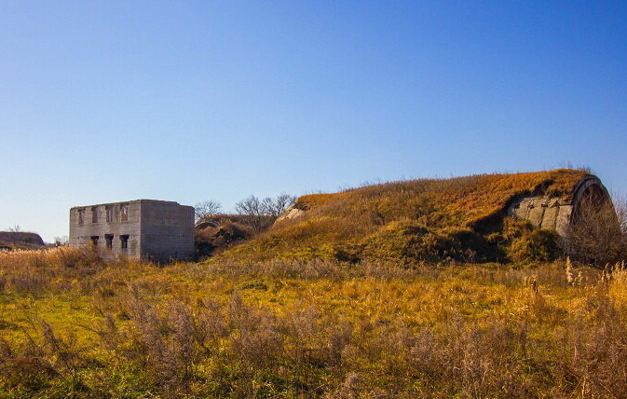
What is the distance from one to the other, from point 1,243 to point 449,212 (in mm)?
42238

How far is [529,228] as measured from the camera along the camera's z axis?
21.6 meters

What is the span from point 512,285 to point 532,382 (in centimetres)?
855

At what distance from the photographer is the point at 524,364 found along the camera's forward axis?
5.57 m

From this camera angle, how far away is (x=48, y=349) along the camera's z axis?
6.12 m

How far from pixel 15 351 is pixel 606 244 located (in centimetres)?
2072

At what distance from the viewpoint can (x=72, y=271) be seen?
1789 cm

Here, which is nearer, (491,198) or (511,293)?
(511,293)

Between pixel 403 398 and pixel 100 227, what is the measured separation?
23504 mm

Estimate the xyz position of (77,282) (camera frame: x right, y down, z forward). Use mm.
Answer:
(-7799, 2731, 15156)

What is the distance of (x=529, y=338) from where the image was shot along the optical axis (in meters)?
6.78

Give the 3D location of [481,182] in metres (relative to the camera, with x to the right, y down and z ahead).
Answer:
(9.50, -0.98, 26.82)

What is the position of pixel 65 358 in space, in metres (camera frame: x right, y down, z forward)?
(-3.14, 2.01, 5.82)

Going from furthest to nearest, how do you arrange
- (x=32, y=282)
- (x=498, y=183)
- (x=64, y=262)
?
(x=498, y=183) → (x=64, y=262) → (x=32, y=282)

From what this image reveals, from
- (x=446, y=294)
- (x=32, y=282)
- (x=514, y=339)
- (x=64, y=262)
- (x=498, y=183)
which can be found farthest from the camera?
(x=498, y=183)

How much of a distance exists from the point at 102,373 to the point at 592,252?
19.7 meters

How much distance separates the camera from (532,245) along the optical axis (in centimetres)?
2059

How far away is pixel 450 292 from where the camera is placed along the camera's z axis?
11.7 metres

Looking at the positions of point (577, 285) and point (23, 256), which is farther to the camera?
point (23, 256)

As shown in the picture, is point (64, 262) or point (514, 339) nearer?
point (514, 339)

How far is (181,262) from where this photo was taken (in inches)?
856

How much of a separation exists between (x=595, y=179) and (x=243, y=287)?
1948 cm

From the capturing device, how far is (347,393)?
425 centimetres
